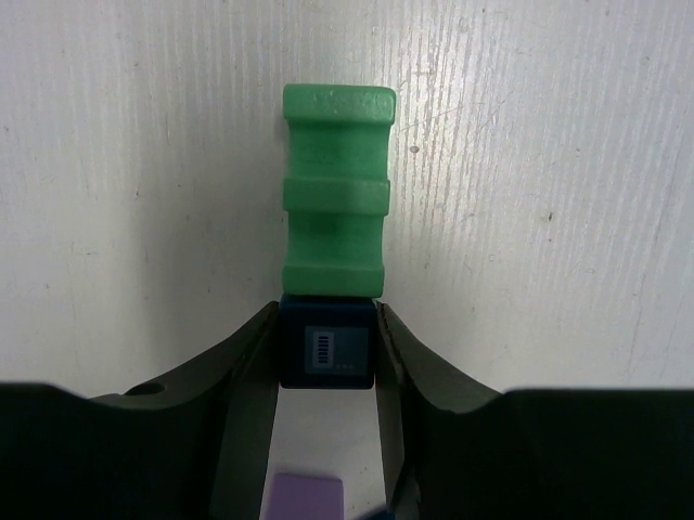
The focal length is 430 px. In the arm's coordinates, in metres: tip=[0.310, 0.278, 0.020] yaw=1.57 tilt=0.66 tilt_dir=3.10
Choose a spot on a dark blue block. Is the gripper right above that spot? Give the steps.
Dark blue block: at (329, 333)
Where the gripper would land: (329, 313)
Offset right in the image ≈ 0.000 m
Offset up in the image ≈ 0.002 m
Image right, in the arm's axes = (cos(yaw), sin(yaw)) = (cos(1.57), sin(1.57)) = (0.001, 1.000)
Image up, in the arm's axes = (-sin(yaw), cos(yaw)) = (-1.000, 0.001)
Move = offset right * image right + offset up * image up = 0.000 * (0.001, 1.000) + 0.002 * (-1.000, 0.001) = (-0.002, 0.000) m
Goal = tip + move = (0.310, 0.278) + (-0.002, 0.000) = (0.308, 0.278) m
Length of the move = sqrt((-0.002)^2 + 0.000^2) = 0.002 m
Lined up (within 0.02 m)? 0.002 < 0.02, so yes
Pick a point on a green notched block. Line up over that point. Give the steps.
Green notched block: at (336, 183)
Where the gripper would land: (329, 313)
Offset right in the image ≈ 0.002 m
Offset up in the image ≈ 0.045 m
Image right, in the arm's axes = (cos(yaw), sin(yaw)) = (cos(1.57), sin(1.57)) = (0.001, 1.000)
Image up, in the arm's axes = (-sin(yaw), cos(yaw)) = (-1.000, 0.001)
Move = offset right * image right + offset up * image up = 0.002 * (0.001, 1.000) + 0.045 * (-1.000, 0.001) = (-0.045, 0.002) m
Goal = tip + move = (0.310, 0.278) + (-0.045, 0.002) = (0.265, 0.280) m
Length of the move = sqrt((-0.045)^2 + 0.002^2) = 0.045 m
Already lined up (within 0.02 m)? 0.045 >= 0.02, so no
